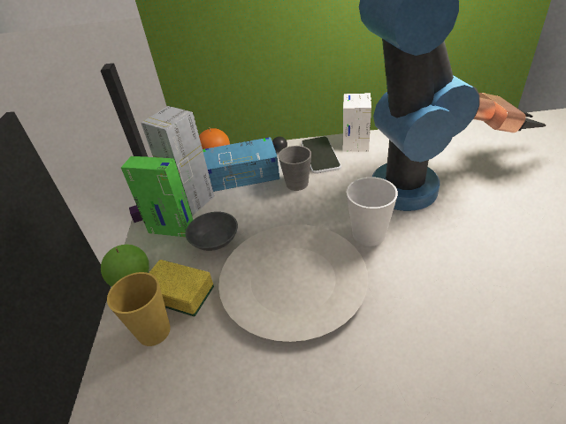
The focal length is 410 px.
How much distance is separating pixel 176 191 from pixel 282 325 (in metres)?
0.320

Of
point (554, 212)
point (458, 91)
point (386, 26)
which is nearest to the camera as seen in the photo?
point (386, 26)

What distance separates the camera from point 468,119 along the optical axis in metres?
0.761

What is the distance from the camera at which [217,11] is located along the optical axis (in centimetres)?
116.5

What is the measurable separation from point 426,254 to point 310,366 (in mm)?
300

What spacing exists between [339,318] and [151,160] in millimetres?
434

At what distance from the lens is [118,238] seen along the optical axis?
196.3 centimetres

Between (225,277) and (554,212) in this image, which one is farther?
(554,212)

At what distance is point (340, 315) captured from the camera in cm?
65.3

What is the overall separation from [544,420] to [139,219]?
30.60 inches

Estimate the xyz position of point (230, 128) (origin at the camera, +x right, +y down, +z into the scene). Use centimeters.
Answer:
(-17.9, -28.5, 140.9)

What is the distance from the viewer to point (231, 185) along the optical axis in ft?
3.103

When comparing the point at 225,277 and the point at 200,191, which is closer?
the point at 225,277

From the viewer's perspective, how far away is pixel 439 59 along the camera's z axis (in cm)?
67.6

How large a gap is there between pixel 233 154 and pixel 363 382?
0.564m

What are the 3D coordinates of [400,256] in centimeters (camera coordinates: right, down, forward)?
(21.3, 8.1, 75.1)

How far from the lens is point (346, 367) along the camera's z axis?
1.975 ft

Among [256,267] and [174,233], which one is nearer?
[256,267]

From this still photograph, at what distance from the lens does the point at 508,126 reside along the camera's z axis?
807 millimetres

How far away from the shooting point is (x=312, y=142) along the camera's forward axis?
105.2cm

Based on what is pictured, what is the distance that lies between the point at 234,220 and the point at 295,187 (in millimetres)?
172

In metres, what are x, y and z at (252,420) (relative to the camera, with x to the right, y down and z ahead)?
(-0.041, 0.281, 0.556)

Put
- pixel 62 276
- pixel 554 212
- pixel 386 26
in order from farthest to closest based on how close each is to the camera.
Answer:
pixel 62 276
pixel 554 212
pixel 386 26
